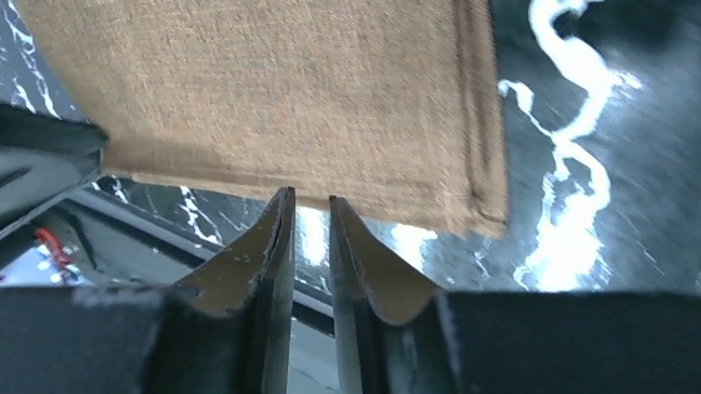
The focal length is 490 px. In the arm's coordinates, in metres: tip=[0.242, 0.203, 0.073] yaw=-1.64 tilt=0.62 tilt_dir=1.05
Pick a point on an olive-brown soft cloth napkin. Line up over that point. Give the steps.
Olive-brown soft cloth napkin: pixel (258, 4)
Spot straight below the gripper: (398, 110)
Offset right in the image ~ -0.061 m
Offset up in the image ~ 0.033 m
Image right, in the arm's axes = (cos(yaw), sin(yaw)) = (cos(-1.64), sin(-1.64)) = (-0.069, -0.998)
Image up, in the arm's axes = (-sin(yaw), cos(yaw)) = (0.998, -0.069)
Move = offset right * image right + offset up * image up = -0.061 * (-0.069, -0.998) + 0.033 * (0.998, -0.069) = (0.037, 0.059) m
New position = tip + move = (0.242, 0.203) + (0.037, 0.059) = (0.279, 0.262) m
Distance to move = sqrt(0.037**2 + 0.059**2) = 0.070 m
Lined up to begin with (within 0.02 m)? 0.070 >= 0.02, so no
